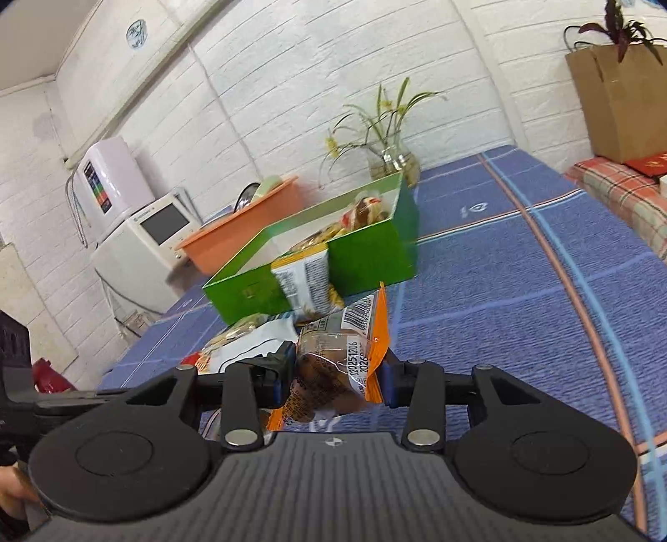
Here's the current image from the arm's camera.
Is it the case that the white appliance near (141, 246) lies farther from the camera than the spot at (499, 117)?

Yes

46 cm: is the spot at (144, 314) farther than that from the camera?

Yes

If I'm looking through this camera, how far away is the spot at (353, 419)?

18.4 cm

Is the spot at (129, 318) nearer to the point the photo was taken from than the spot at (523, 41)?

No

What is the distance between the camera and the spot at (534, 400)?

6.3 cm

